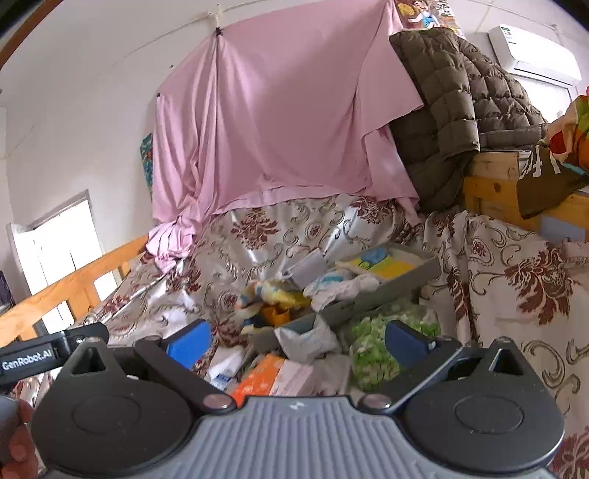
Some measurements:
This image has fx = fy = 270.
Operator: Work out how far pixel (144, 177) is from the camera's viewpoint. Use inches. No need to be exact. Say it as you would aloud.
Robot: fifty inches
Operator: What is the distance between the camera and pixel (260, 346)? Use inches. No need to be exact. Say it as you would aloud.
Robot: seventeen inches
Operator: From the camera's viewpoint, is pixel (187, 376) closer in than pixel (192, 245)? Write 1 for yes and 0 for no.
Robot: 1
Operator: What's the depth to pixel (309, 101)? Use inches. No need to be exact. Say it as you would aloud.
Robot: forty-two inches
Operator: What is the true 3D distance from pixel (144, 177) to pixel (260, 346)? Use inches. No need to be exact. Say it as you would aloud.
Robot: fifty inches
Operator: How far do you reckon pixel (247, 63) is from pixel (309, 101)? Use inches. No need to be exact. Say it as you would aloud.
Robot: fifteen inches
